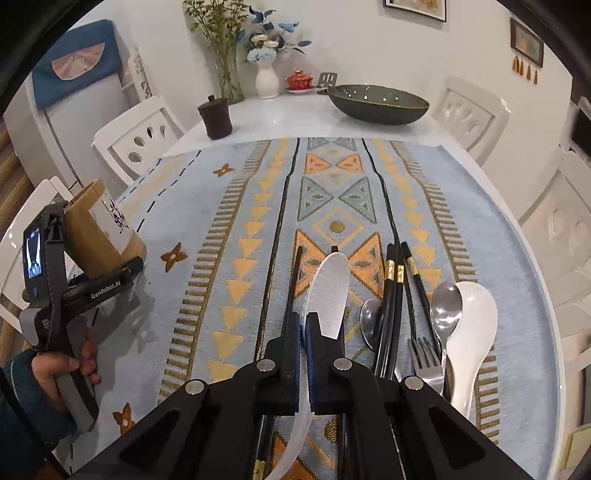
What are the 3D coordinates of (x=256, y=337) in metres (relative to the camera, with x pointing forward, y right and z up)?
(0.184, -0.034, -0.064)

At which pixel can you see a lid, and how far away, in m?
(214, 103), 0.414 m

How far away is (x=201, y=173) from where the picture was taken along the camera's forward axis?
37.4 cm

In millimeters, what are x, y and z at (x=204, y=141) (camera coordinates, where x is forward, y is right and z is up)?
(491, -238, 308)

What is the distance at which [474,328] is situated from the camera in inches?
5.74

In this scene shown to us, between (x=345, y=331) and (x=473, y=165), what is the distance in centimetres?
45.6

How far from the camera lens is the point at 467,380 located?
0.410 feet

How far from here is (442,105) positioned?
0.56m

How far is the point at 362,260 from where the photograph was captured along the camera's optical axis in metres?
0.22

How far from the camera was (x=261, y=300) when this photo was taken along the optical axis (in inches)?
8.07

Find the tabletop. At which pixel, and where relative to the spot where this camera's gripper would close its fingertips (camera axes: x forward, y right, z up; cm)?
[326, 123], offset (34.1, 7.0, 36.8)

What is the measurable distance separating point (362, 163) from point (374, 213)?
0.428 ft

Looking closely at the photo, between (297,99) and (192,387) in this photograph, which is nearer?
(192,387)

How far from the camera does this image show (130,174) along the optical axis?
1.539ft

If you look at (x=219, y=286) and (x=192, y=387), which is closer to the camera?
(x=192, y=387)

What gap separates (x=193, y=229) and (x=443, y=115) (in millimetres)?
863

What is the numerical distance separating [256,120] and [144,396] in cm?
65.4

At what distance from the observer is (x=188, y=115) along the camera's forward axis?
701 mm
